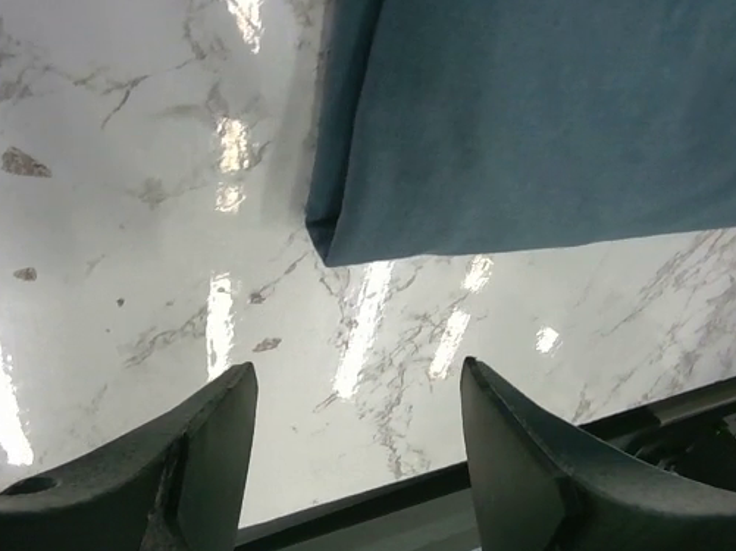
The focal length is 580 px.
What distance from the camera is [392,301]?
233mm

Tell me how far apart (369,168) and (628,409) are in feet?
1.198

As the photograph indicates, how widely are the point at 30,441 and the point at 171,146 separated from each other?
0.399 feet

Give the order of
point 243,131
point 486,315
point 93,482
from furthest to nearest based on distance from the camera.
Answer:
1. point 486,315
2. point 243,131
3. point 93,482

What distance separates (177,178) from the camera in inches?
6.27

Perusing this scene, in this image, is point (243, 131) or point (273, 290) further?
point (273, 290)

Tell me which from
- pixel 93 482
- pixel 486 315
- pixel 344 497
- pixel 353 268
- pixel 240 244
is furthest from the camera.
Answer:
pixel 344 497

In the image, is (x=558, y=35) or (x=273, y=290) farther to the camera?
(x=273, y=290)

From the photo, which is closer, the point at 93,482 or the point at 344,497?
the point at 93,482

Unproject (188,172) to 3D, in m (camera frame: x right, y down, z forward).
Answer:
(-0.049, -0.028, 0.159)

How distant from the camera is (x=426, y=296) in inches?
9.49

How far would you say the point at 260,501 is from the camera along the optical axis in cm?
29.2

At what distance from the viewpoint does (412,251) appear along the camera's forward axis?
19.1cm

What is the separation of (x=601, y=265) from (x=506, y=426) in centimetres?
20.9

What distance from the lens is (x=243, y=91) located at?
0.152 meters

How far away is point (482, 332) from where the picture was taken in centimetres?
27.8

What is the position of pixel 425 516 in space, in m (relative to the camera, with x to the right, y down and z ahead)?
(0.040, 0.168, 0.393)

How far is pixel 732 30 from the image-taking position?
0.195m

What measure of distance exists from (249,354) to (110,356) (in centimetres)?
4.9

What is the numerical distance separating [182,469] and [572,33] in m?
0.150

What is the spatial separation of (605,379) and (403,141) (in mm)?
287

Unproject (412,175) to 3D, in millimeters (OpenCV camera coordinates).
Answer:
(13, -29, 169)

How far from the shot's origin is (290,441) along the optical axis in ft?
0.875
